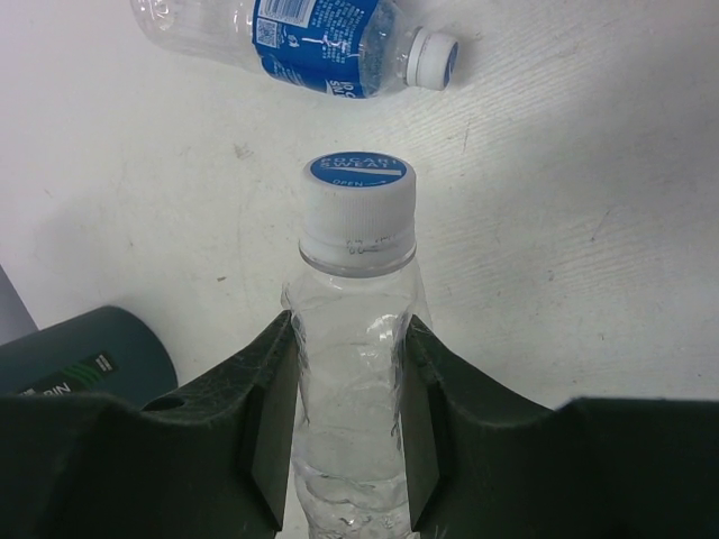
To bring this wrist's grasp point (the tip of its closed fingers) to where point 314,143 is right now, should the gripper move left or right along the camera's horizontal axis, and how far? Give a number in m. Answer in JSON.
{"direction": "left", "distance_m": 0.030}

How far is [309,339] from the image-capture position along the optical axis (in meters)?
0.135

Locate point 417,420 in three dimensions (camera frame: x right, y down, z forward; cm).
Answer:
(1.3, 3.4, 9.9)

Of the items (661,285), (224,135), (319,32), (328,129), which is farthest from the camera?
(224,135)

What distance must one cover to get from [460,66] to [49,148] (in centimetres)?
45.0

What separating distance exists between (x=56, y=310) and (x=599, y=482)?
0.700 meters

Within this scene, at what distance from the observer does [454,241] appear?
1.033 ft

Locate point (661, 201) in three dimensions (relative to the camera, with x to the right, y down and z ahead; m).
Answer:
(0.175, -0.038, 0.252)

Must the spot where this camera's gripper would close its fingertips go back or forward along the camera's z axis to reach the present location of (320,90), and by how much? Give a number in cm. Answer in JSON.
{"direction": "forward", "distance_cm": 12.7}

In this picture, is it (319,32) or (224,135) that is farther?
(224,135)

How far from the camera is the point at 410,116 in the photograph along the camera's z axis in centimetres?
29.8

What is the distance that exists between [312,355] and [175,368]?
1.431ft

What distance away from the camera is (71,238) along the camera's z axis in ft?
1.703

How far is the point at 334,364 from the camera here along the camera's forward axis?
138mm

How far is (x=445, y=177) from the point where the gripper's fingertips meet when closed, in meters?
0.184

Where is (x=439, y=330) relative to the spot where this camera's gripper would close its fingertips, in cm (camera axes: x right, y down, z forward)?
(6.7, 3.0, 19.6)

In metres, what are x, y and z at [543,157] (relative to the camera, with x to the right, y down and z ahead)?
(0.115, -0.068, 0.271)

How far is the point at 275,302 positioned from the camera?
1.347 ft

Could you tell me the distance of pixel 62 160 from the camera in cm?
47.6

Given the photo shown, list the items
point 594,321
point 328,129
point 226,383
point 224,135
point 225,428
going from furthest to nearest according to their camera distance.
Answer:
point 224,135, point 328,129, point 594,321, point 226,383, point 225,428

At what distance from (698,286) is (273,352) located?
26.9 cm

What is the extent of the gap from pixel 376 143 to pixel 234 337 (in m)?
0.253

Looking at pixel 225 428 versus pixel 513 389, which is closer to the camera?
pixel 225 428

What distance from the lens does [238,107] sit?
0.355 metres

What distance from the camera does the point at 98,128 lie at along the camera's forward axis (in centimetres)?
43.5

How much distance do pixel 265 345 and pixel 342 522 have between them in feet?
0.333

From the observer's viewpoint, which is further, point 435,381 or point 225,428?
point 435,381
